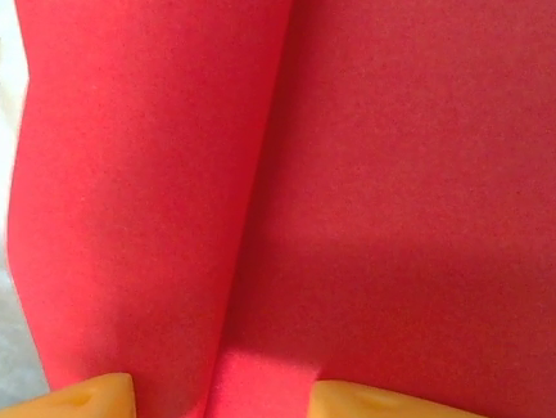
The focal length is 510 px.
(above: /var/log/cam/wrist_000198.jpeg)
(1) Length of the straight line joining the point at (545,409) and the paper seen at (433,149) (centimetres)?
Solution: 4.0 centimeters.
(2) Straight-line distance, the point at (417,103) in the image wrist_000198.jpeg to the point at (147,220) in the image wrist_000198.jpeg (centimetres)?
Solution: 4.6 centimeters.
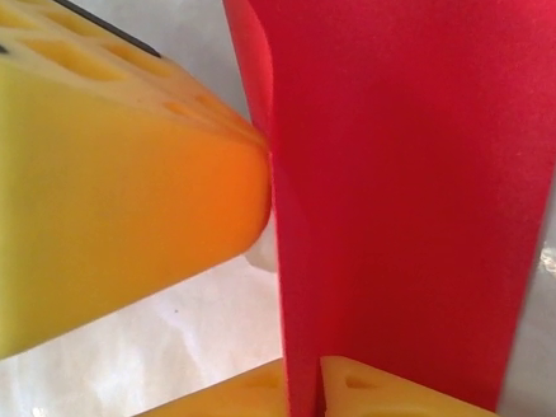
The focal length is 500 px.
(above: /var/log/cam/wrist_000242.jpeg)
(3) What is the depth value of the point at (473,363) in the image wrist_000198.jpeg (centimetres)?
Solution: 7.7 centimeters.
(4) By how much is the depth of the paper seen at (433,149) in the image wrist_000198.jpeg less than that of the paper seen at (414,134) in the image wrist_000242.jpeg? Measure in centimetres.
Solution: 2.2 centimeters.
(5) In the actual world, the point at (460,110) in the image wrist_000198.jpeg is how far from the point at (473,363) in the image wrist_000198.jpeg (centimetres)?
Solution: 3.7 centimeters.
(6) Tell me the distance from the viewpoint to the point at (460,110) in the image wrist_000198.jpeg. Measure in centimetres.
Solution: 6.8 centimeters.
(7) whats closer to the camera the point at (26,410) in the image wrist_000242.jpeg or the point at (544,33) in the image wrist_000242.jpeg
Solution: The point at (544,33) in the image wrist_000242.jpeg.
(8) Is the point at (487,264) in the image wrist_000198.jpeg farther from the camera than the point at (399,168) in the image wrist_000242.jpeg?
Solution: No.
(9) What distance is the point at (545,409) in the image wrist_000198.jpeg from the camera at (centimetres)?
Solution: 7.4 centimeters.
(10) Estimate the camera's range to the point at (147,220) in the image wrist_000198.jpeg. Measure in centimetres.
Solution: 8.4 centimeters.
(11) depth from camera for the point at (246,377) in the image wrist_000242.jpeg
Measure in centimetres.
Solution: 8.2 centimeters.
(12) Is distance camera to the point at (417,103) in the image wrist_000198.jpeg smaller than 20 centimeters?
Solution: Yes.
